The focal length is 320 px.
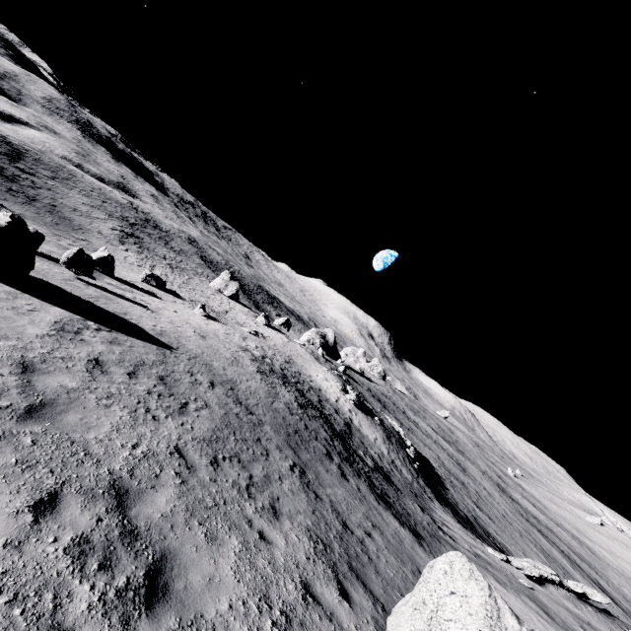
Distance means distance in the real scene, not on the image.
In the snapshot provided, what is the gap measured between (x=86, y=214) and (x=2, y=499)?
59148mm

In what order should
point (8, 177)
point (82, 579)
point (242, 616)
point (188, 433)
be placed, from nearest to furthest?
point (82, 579) → point (242, 616) → point (188, 433) → point (8, 177)

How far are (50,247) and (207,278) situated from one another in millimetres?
44701

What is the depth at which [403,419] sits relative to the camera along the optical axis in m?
67.7

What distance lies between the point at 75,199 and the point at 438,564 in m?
67.0

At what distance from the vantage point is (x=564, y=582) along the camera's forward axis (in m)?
18.3

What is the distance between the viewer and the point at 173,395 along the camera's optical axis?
10.5 m

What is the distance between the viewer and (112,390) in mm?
8578

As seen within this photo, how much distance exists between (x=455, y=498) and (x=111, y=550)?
44.2 metres

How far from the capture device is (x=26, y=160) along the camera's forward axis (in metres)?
50.5

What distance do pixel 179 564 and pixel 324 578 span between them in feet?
10.9

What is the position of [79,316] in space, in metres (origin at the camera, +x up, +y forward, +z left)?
(-0.06, 11.91, 8.92)

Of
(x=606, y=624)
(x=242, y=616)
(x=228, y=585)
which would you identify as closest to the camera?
(x=242, y=616)

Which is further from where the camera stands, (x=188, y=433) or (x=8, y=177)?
(x=8, y=177)

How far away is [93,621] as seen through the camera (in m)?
3.63

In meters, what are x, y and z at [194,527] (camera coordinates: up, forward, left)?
(-4.01, 5.96, 2.28)

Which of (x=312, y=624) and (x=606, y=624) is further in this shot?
(x=606, y=624)

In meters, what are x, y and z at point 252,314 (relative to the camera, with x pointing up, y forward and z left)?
(0.29, 62.41, 12.38)

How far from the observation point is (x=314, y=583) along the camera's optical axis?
6.39 m

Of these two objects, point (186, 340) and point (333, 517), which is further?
point (186, 340)

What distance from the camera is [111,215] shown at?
60.0 meters

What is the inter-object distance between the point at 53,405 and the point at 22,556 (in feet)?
11.8

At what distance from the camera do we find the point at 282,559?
6.52 metres
